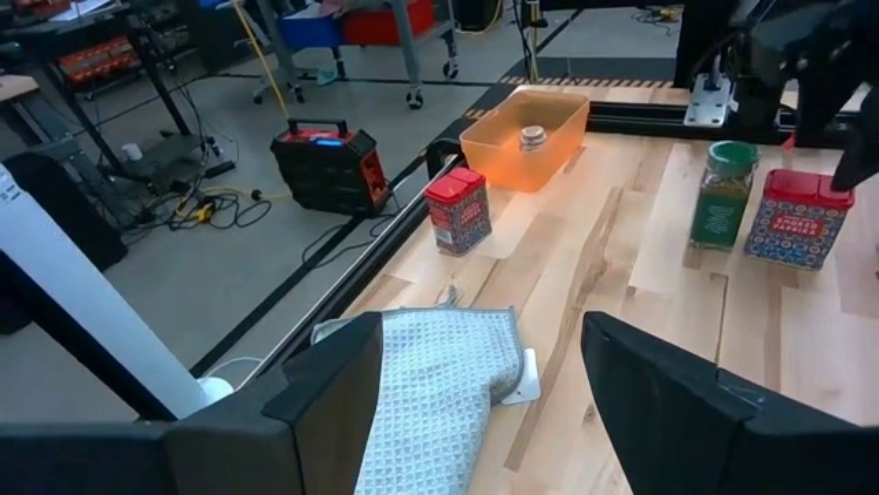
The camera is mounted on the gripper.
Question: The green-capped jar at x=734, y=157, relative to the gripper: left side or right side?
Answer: Right

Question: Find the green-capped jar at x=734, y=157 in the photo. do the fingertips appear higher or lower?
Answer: Lower

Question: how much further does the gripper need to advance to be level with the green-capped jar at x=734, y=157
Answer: 0.327 m

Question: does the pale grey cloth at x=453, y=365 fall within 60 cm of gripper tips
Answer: Yes

